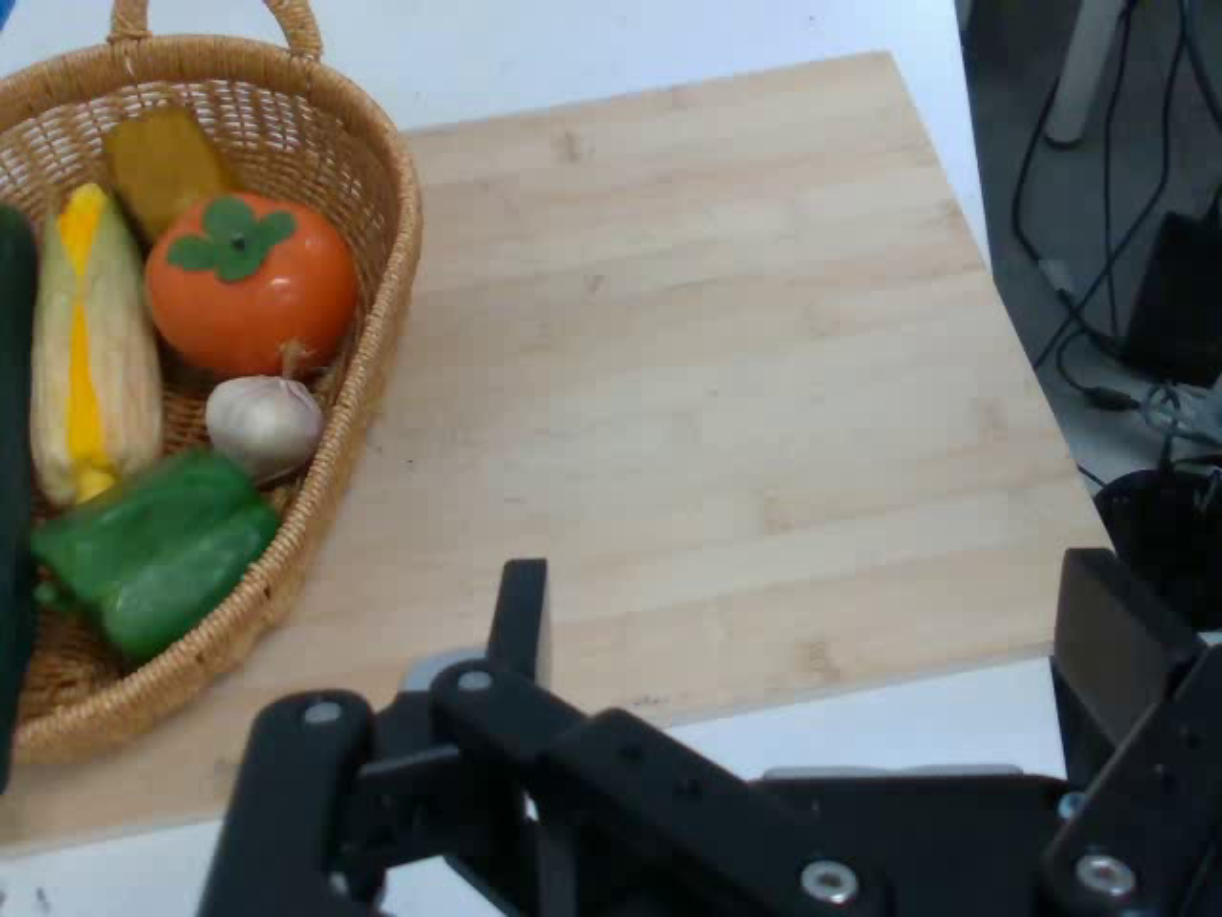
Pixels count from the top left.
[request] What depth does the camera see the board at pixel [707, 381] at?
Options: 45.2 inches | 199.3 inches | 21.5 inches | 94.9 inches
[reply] 21.5 inches
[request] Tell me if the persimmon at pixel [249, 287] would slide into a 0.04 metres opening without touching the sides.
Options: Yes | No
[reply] No
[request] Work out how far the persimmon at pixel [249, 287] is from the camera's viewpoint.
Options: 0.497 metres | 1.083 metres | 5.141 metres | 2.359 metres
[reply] 0.497 metres
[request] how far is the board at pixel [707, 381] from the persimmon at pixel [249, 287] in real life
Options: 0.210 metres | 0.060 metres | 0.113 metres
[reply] 0.210 metres
